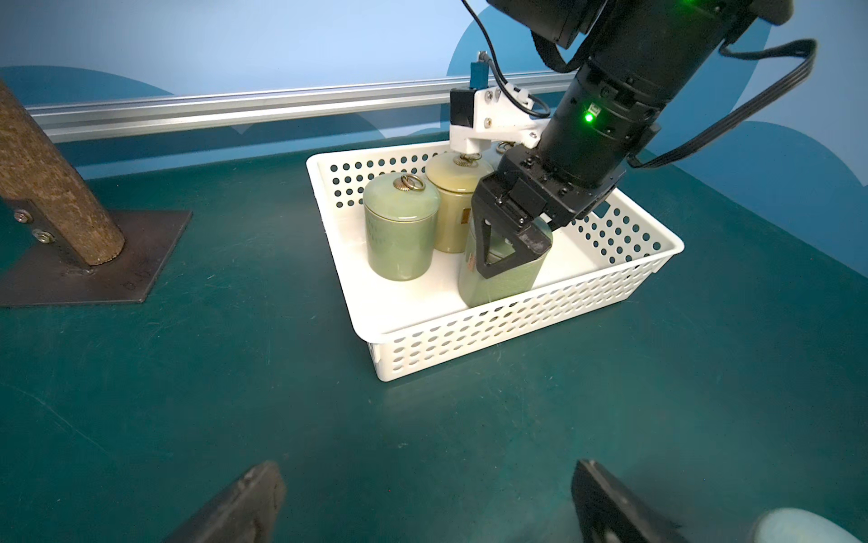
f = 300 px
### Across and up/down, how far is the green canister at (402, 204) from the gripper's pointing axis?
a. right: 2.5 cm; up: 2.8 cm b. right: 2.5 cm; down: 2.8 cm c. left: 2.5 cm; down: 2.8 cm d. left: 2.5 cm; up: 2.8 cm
d. left: 2.5 cm; up: 2.8 cm

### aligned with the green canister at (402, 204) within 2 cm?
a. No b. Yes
a. No

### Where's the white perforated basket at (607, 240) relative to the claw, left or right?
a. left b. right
b. right

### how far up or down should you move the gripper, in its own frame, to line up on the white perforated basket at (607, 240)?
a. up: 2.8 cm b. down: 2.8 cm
b. down: 2.8 cm

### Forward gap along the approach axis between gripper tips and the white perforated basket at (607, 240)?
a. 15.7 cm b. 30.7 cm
b. 30.7 cm

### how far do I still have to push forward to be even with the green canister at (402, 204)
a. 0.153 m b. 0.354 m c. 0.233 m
c. 0.233 m

